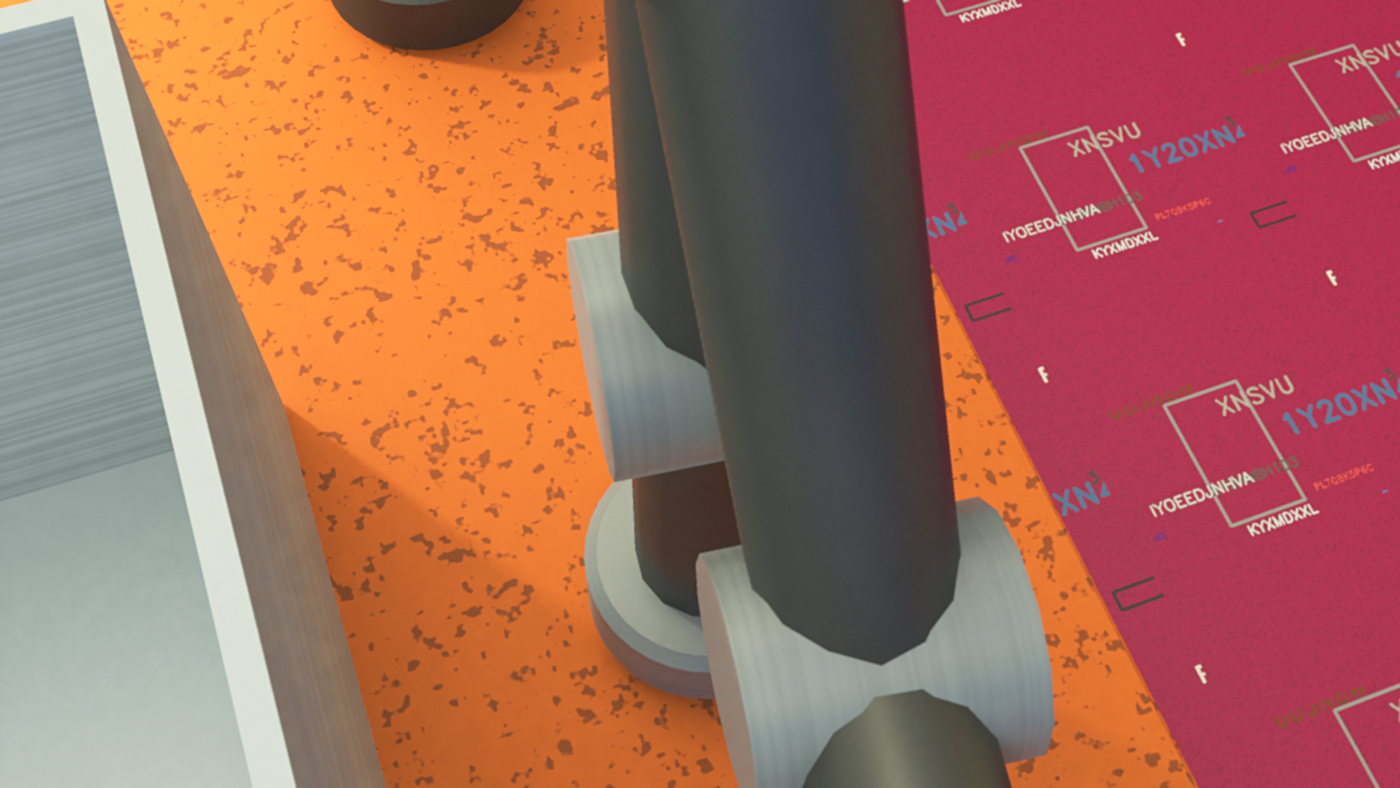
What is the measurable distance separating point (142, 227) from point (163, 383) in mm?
40

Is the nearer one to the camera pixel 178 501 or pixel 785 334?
pixel 785 334

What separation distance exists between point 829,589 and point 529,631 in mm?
240

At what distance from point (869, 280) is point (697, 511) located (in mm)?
164

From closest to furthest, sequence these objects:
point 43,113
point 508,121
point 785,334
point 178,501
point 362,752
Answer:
point 785,334
point 43,113
point 362,752
point 178,501
point 508,121

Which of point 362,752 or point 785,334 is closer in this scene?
point 785,334

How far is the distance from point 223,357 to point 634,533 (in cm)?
14.9

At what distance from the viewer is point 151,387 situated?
552 mm

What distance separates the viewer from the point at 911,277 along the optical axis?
31.5 centimetres

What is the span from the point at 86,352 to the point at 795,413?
11.42 inches

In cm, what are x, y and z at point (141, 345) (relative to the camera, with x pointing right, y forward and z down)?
(-17.4, 53.0, -1.5)

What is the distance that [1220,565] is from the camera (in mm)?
1254

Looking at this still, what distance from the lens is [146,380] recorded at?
54.8cm

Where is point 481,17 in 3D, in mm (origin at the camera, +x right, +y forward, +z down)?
(-86, 666, -147)

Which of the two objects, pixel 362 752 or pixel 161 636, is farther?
pixel 161 636

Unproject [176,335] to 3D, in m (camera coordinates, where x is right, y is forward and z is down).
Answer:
(-0.112, 0.364, -0.013)

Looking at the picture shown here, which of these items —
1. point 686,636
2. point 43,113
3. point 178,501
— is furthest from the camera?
point 178,501

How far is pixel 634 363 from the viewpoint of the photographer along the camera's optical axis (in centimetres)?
38.8

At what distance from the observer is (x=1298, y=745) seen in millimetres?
1192

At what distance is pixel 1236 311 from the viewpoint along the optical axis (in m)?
1.35

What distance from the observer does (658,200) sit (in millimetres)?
344

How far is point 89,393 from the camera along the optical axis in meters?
0.54

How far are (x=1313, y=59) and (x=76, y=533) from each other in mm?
1211
